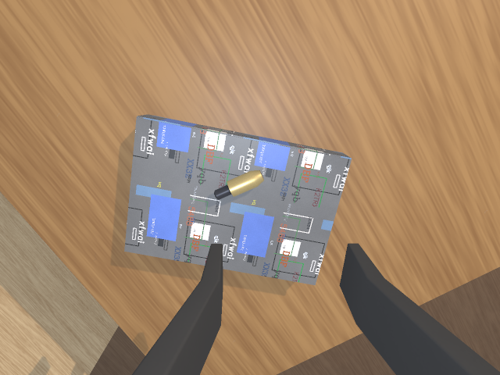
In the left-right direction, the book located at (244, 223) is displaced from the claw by 0.014 metres to the left.
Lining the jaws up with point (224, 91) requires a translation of 0.030 metres to the left and 0.048 metres up.
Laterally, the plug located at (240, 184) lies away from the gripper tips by 0.018 metres to the left.
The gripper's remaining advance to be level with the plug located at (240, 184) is 0.118 metres.
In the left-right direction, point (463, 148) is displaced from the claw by 0.184 metres to the right.
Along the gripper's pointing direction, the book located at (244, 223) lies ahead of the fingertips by 0.126 metres.
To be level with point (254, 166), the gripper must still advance 0.134 metres.
